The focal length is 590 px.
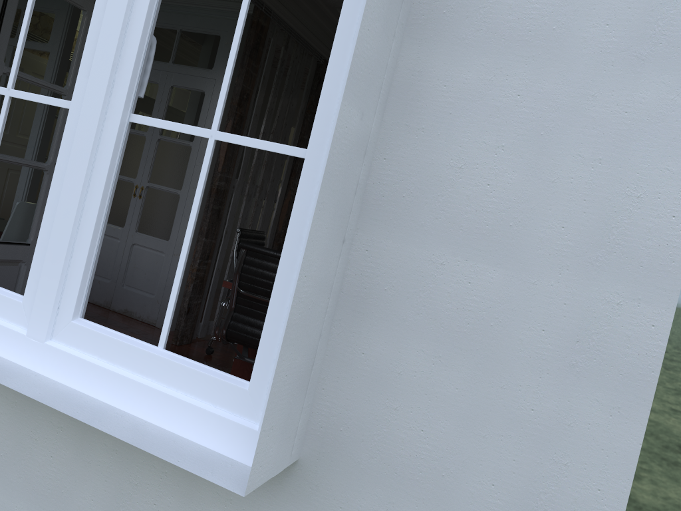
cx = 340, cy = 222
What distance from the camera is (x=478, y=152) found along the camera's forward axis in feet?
4.39

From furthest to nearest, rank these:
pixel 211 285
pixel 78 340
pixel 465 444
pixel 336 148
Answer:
pixel 211 285
pixel 78 340
pixel 465 444
pixel 336 148

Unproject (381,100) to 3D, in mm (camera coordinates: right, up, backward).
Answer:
(97, 289, -1390)

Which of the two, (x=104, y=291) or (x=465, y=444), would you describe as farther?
(x=104, y=291)

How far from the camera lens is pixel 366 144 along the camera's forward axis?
1.36 metres

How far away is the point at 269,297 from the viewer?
10.9 ft

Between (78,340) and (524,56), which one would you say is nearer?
(524,56)

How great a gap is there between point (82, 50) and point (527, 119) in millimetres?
2835

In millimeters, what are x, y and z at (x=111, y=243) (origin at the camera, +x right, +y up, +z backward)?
(-2065, -186, -5308)

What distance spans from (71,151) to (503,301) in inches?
46.6

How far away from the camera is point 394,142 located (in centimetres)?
141

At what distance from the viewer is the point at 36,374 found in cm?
155

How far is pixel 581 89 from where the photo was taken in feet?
4.17

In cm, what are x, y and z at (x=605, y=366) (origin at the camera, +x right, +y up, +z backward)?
(55, -30, -121)

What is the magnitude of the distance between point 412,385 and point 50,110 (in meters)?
2.75

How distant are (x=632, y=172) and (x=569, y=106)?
19 cm

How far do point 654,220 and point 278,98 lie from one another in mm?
7243

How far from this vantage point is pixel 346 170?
50.8 inches

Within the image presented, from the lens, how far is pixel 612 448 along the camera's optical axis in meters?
1.20

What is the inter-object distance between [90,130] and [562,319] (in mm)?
1266

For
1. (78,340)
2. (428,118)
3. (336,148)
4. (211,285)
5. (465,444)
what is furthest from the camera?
(211,285)

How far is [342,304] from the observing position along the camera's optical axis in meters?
1.42

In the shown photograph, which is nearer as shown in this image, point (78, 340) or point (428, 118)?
point (428, 118)
